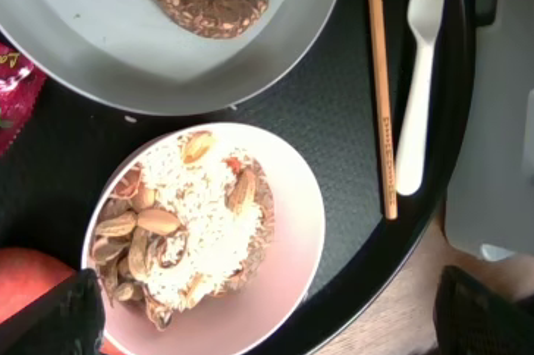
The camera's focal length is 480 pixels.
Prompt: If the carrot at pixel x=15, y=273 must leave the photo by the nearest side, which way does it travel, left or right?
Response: left

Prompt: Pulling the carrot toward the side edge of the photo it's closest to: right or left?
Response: left

